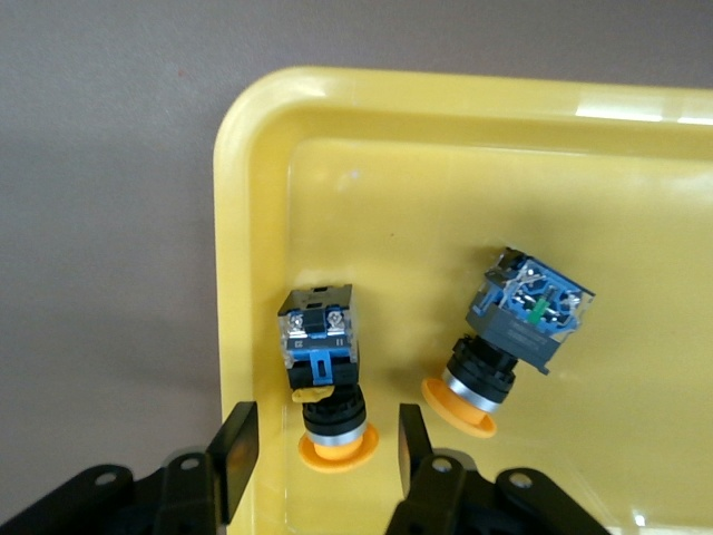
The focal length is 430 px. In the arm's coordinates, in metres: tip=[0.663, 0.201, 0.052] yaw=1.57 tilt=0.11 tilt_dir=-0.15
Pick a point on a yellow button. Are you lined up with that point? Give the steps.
Yellow button: pixel (323, 369)
Going straight down, the gripper lands at: (334, 394)
Offset right in the image ≈ -0.004 m
Offset up in the image ≈ 0.014 m
Image right, in the arm's axes = (cos(yaw), sin(yaw)) = (cos(1.57), sin(1.57)) = (0.001, 1.000)
Image up, in the arm's axes = (-sin(yaw), cos(yaw)) = (-1.000, 0.001)
Move = offset right × image right + offset up × image up = -0.004 × (0.001, 1.000) + 0.014 × (-1.000, 0.001) = (-0.014, -0.004) m
Target = tip + move = (0.663, 0.201) + (-0.014, -0.004) = (0.649, 0.197) m
Distance to move = √((-0.014)² + (-0.004)²) = 0.015 m
Lined up (within 0.02 m)? 0.015 < 0.02, so yes
